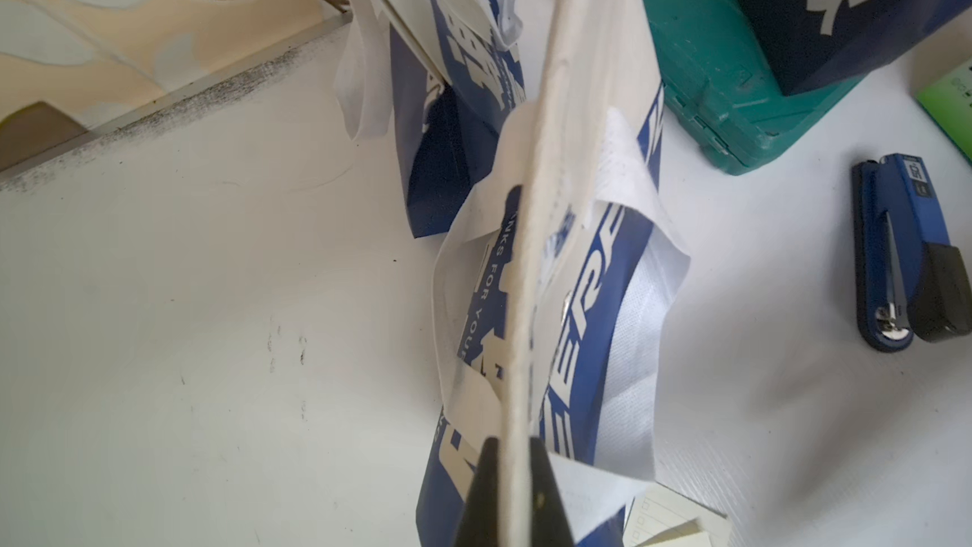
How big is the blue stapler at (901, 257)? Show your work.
True size ≈ 14.5 cm
Edges: (878, 161), (922, 339)
Size in the image = sqrt((922 - 878)^2 + (339 - 161)^2) = 183 px
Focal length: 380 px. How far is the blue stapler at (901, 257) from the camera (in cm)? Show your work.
Distance = focal length * true size / size in the image = 380 * 14.5 / 183 = 30.1 cm
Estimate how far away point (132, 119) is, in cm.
36.3
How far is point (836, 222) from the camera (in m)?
0.338
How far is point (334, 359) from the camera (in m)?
0.308
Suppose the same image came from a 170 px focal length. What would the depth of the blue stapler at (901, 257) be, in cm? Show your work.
Distance = focal length * true size / size in the image = 170 * 14.5 / 183 = 13.5 cm
